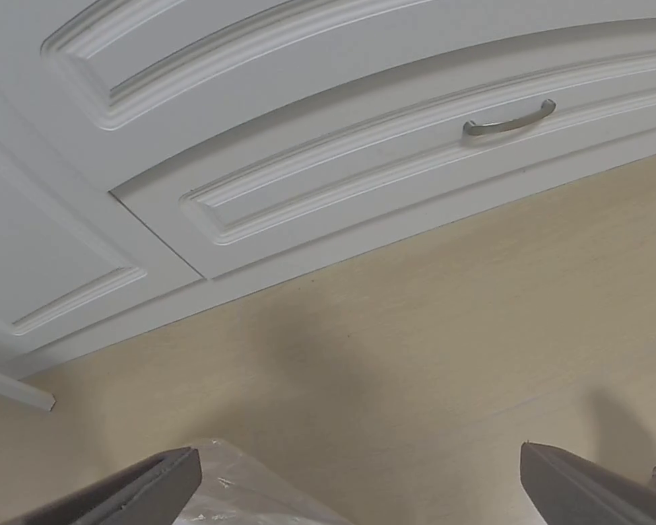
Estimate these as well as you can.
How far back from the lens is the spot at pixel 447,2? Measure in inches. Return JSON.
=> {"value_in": 8.4}
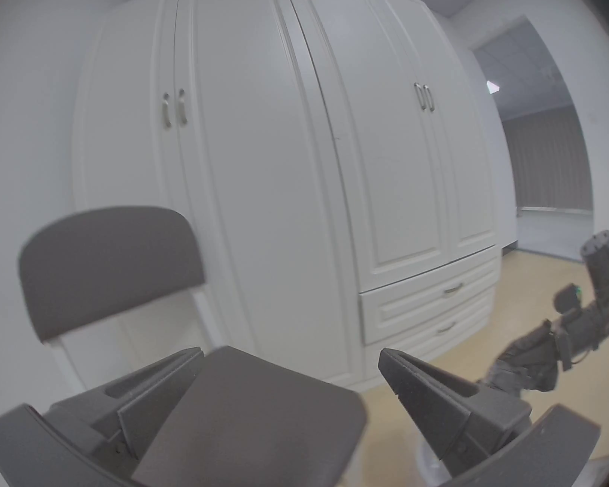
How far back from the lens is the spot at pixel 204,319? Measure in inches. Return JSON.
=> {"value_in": 16.1}
